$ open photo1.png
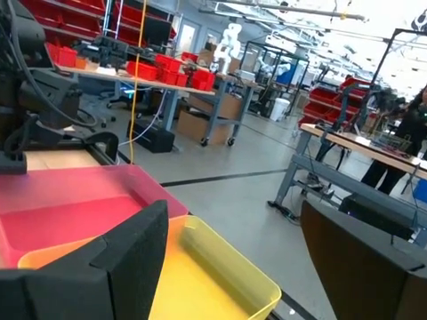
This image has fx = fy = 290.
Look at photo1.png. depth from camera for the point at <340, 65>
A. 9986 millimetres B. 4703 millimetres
B

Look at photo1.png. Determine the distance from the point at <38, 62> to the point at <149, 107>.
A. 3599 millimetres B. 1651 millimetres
A

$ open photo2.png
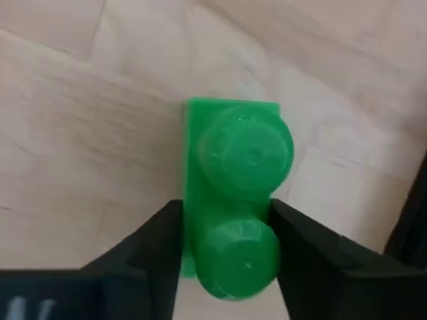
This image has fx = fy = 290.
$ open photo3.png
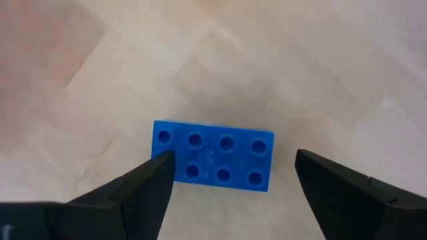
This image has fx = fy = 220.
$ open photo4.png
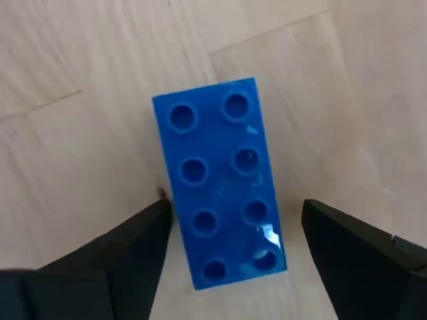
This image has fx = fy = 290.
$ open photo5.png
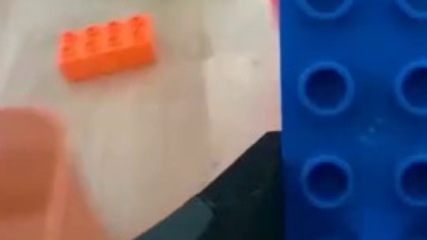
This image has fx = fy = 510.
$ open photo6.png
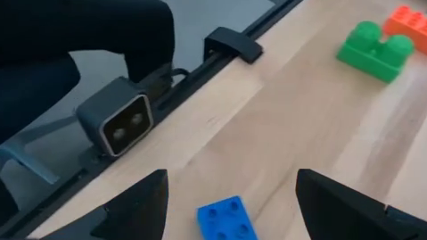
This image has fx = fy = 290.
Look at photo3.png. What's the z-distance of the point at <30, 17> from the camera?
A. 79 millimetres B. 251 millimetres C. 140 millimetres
C

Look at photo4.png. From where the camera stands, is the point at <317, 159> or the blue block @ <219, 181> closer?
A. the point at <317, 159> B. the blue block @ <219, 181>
B

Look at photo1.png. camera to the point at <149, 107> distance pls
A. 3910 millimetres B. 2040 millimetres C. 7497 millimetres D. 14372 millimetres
A

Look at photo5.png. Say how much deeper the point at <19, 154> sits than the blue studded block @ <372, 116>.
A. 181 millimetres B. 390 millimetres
A

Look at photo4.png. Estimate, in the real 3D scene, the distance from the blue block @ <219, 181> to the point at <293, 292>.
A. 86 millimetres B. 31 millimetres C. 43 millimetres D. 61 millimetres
D

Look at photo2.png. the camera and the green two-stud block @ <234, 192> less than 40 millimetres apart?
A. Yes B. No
B

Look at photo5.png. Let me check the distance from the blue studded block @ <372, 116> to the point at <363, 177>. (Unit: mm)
11 millimetres

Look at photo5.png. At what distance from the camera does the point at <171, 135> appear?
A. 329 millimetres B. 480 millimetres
A

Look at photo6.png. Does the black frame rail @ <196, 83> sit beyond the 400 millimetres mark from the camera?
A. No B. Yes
A

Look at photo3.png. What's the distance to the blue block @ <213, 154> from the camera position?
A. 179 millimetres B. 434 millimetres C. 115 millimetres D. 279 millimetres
C

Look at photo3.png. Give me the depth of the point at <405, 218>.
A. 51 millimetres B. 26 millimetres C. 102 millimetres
A

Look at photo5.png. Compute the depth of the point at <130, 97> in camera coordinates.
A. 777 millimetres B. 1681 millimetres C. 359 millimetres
C

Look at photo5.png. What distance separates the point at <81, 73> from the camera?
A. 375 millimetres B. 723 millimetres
A

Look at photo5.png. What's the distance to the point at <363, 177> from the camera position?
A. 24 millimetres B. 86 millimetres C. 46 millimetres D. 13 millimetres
B

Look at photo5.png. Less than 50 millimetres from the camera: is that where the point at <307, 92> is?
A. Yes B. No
B

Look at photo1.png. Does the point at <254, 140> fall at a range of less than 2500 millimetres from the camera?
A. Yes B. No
B

